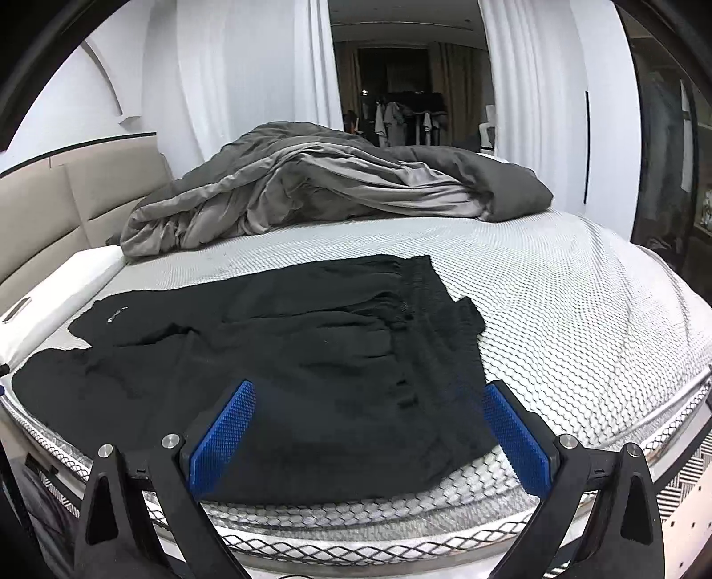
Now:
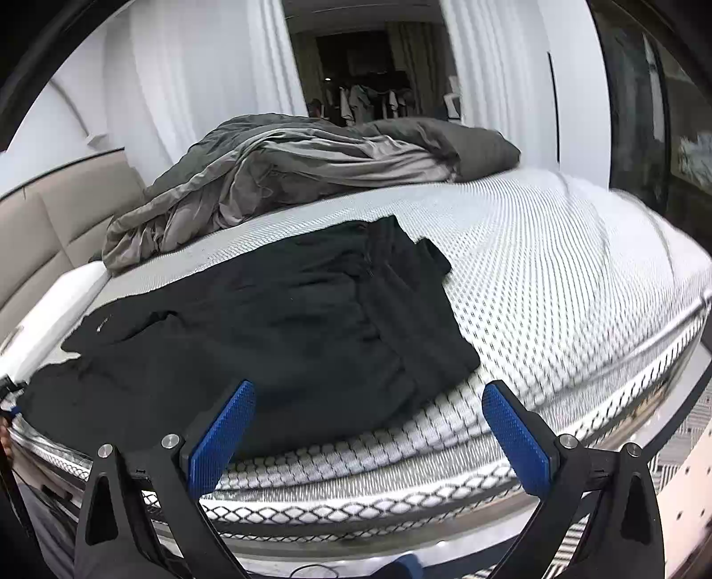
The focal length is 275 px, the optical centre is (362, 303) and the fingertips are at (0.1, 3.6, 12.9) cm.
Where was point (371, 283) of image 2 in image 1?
[408, 335]
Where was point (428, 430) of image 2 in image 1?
[449, 490]
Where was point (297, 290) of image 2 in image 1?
[331, 331]
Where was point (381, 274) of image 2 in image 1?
[418, 327]
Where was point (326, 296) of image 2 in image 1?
[361, 343]
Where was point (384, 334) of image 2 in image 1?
[421, 398]
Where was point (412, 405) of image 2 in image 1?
[442, 474]
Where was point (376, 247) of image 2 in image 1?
[413, 294]
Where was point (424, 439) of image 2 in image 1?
[445, 497]
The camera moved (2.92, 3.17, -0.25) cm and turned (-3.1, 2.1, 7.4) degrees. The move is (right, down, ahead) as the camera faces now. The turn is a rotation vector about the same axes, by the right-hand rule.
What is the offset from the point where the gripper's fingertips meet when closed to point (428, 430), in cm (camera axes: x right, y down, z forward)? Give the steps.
In image 1: (449, 490)
Lens distortion: too large to triangulate
Depth ~ 15.3 cm
Right of the camera ~ 4.1 cm
Down from the camera ~ 7.9 cm
From the fingertips = (right, down, depth) - fingertips = (4.1, 7.9, 15.3) - (0.1, 3.6, 12.9) = (4.0, 4.3, 2.4) cm
Would closing now pinch that exact spot? no
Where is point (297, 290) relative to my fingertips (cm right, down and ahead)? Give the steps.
In image 1: (331, 331)
Lens distortion: small
Corrected for the turn = (331, 331) rotated by (3.1, -2.1, -7.4) degrees = (324, 321)
Shift in y = 321 - 290 = 31 px
Pixels from centre = 321 - 303 = 18 px
Depth = (focal length * move down - pixels from centre * move ahead) / shift = (275 * 3.17 - 18 * (-0.25)) / 31 = (871.75 - (-4.5)) / 31 = 876.25 / 31 = 28.3 cm
Right of the camera = (x - centre x) * depth / focal length = (297 - 362) * 28.3 / 275 = -6.7 cm
Down from the camera = (y - centre y) * depth / focal length = (290 - 303) * 28.3 / 275 = -1.3 cm
From the fingertips = (right, down, depth) - fingertips = (-6.7, -1.3, 28.3) - (0.1, 3.6, 12.9) = (-6.8, -4.9, 15.4) cm
Would closing now pinch that exact spot? no
